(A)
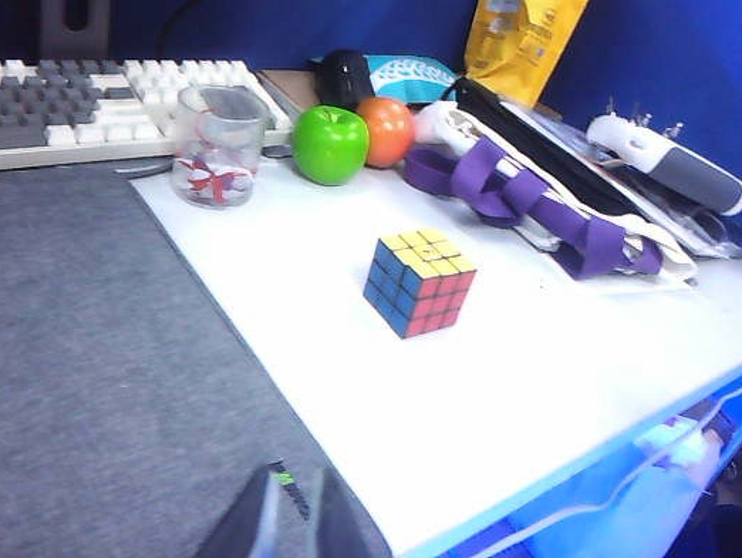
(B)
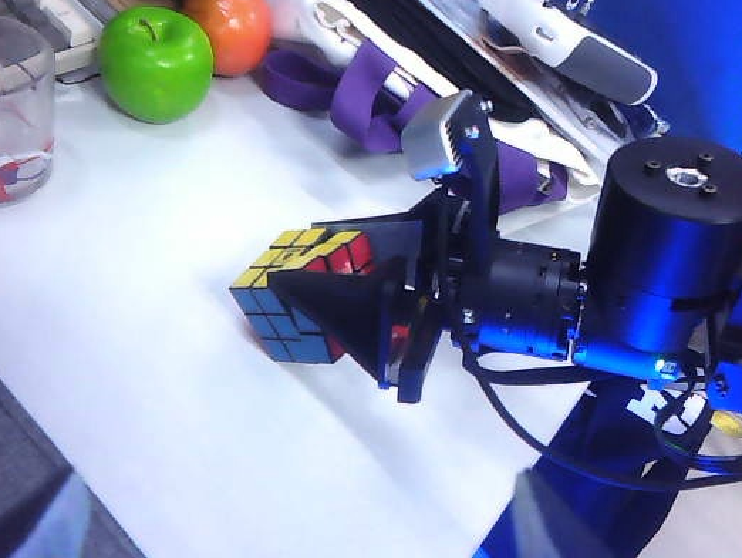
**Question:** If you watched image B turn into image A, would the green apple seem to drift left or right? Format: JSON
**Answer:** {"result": "right"}

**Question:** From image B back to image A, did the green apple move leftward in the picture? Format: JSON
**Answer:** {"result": "no"}

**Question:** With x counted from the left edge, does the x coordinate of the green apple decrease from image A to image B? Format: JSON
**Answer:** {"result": "yes"}

